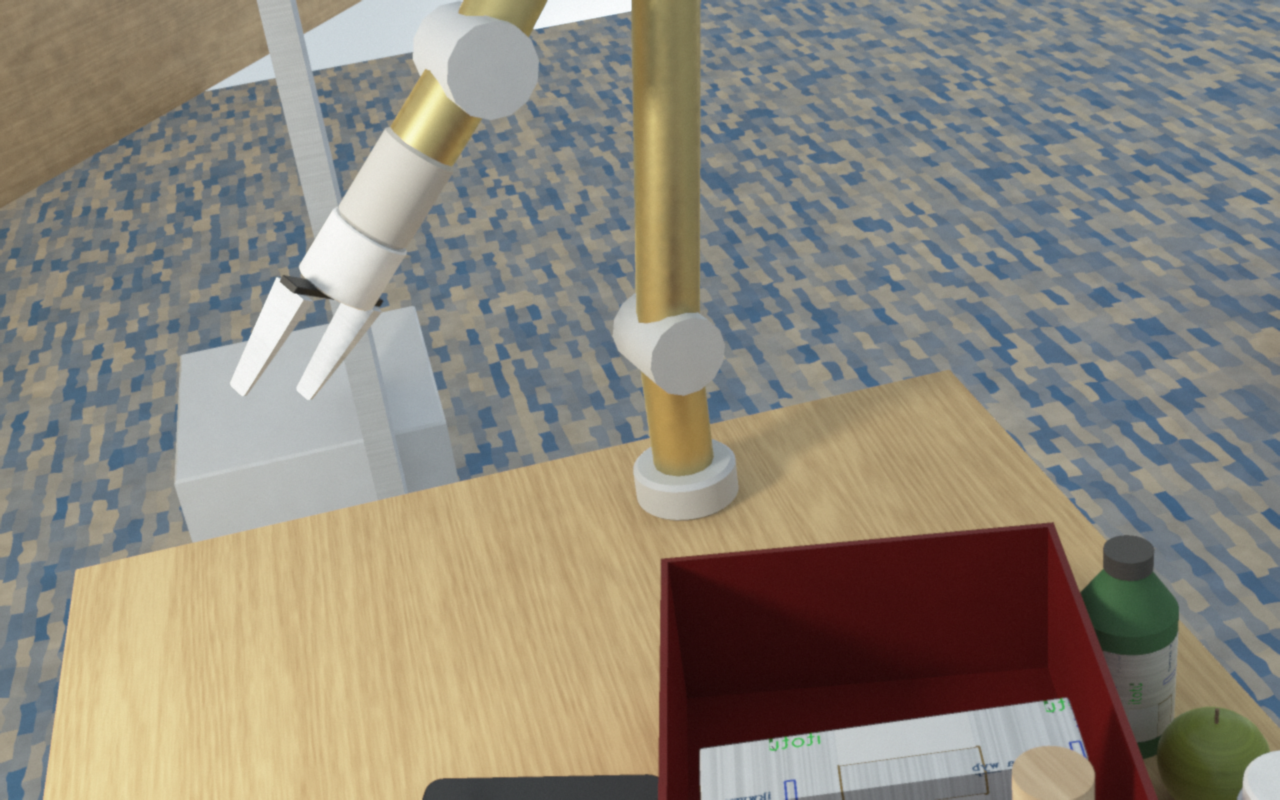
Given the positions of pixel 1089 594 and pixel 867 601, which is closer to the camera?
pixel 1089 594

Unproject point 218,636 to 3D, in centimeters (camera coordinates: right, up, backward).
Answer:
(-33.3, -18.7, -126.2)

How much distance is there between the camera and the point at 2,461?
120.00 inches

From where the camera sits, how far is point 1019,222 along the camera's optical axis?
11.226ft

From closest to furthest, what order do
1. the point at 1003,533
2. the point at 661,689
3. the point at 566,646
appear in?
the point at 661,689 → the point at 1003,533 → the point at 566,646

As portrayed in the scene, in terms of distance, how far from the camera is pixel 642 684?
1.145 meters

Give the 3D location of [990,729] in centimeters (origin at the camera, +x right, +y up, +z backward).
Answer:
(19.2, -18.0, -87.4)

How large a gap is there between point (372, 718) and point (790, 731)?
303mm

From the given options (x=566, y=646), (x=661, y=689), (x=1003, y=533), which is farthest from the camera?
(x=566, y=646)

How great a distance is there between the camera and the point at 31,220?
4.211 meters

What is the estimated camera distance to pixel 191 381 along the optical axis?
250.1cm

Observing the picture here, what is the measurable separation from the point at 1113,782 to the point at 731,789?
22.4 cm

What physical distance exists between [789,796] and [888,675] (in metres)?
0.265

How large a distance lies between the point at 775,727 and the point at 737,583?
4.05 inches

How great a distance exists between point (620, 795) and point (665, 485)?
0.332 m

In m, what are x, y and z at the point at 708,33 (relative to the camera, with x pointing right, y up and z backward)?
(0.211, 1.130, -4.927)

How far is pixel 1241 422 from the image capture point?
2625mm

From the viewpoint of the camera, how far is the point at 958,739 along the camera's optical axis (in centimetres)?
87.3

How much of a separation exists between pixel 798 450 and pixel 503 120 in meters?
3.197

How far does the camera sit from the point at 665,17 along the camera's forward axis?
3.763 ft

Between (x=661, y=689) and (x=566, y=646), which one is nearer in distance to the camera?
(x=661, y=689)

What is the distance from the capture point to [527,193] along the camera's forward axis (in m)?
3.933

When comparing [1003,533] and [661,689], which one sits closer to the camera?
[661,689]
